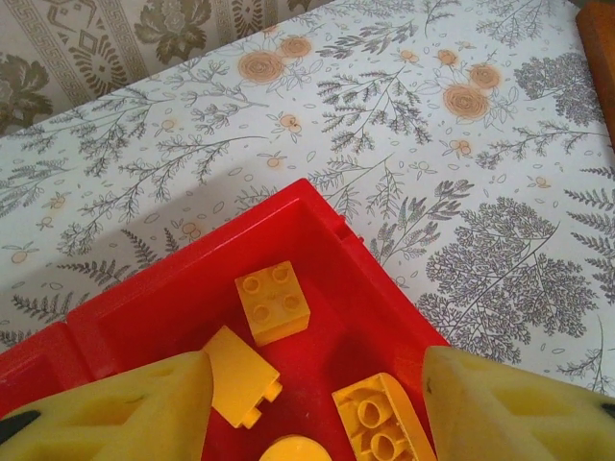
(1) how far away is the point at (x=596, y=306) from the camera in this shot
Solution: 249 mm.
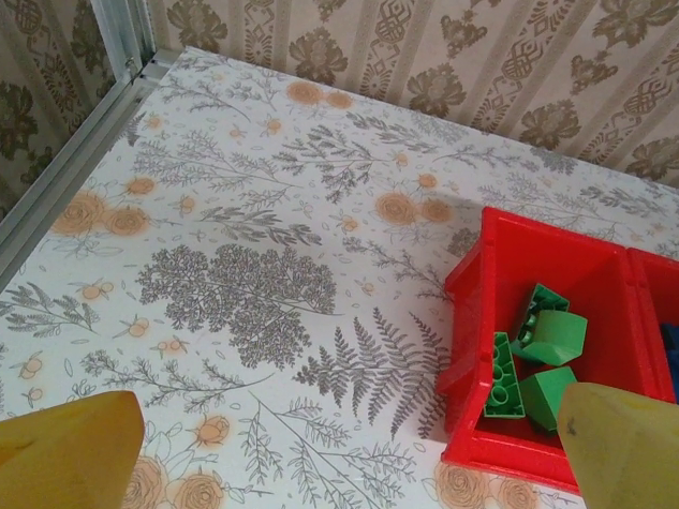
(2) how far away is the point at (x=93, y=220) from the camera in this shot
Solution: 347 mm.
